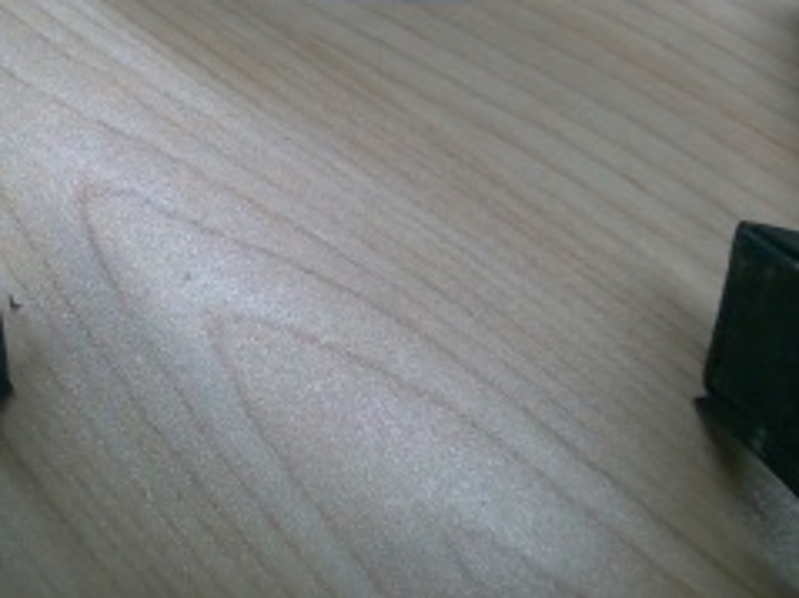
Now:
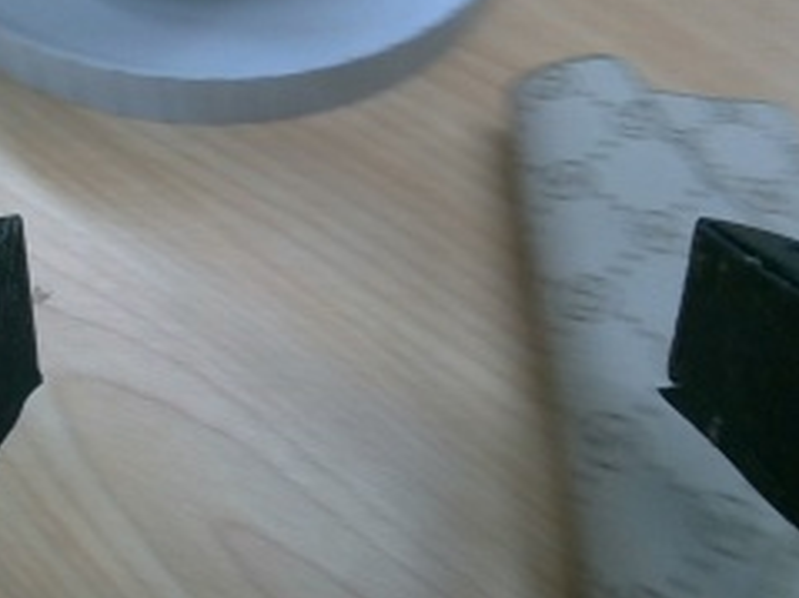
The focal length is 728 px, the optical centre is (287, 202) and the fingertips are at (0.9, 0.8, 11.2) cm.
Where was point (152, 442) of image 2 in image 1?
[342, 408]
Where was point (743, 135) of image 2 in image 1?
out of view
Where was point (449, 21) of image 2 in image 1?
out of view
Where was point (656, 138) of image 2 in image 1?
out of view
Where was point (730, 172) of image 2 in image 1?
out of view
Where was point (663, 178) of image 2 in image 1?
out of view
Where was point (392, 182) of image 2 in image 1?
[651, 75]
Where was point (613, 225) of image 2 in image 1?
out of view
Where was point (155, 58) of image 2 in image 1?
out of view
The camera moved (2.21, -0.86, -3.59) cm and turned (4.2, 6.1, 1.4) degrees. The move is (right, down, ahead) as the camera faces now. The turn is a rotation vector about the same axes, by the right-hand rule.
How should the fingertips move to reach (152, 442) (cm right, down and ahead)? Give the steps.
Same point in image 1: (342, 408)
Lens distortion: small
Without the rotation = (342, 408) rotated by (-4.2, -6.1, -1.4) degrees = (271, 466)
Parallax in x = 271 − 152 = 119 px
Pixels from centre = 271 − 287 = -16 px
Depth = (focal length × move right − pixels from centre × move ahead) / parallax = (728 × 2.21 − (-16) × (-3.59)) / 119 = (1608.88 − 57.44) / 119 = 1551.44 / 119 = 13.0 cm
Right of the camera = (x − centre x) × depth / focal length = (152 − 287) × 13.0 / 728 = -2.4 cm
Down from the camera = (y − centre y) × depth / focal length = (442 − 202) × 13.0 / 728 = 4.3 cm
Offset = (right, down, depth) − fingertips = (-2.4, 4.3, 13.0) − (0.9, 0.8, 11.2) = (-3.3, 3.5, 1.8) cm
Between the fingers? no
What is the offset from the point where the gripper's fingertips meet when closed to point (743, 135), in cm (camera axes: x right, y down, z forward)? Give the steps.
Same point in image 1: out of view, so can't triangulate
Estimated depth ≈ 15.3 cm
Right of the camera = (x − centre x) × depth / focal length = (743 − 287) × 15.3 / 728 = 9.6 cm
Down from the camera = (y − centre y) × depth / focal length = (135 − 202) × 15.3 / 728 = -1.4 cm
Offset = (right, down, depth) − fingertips = (9.6, -1.4, 15.3) − (0.9, 0.8, 11.2) = (8.7, -2.2, 4.1) cm
Between the fingers? no
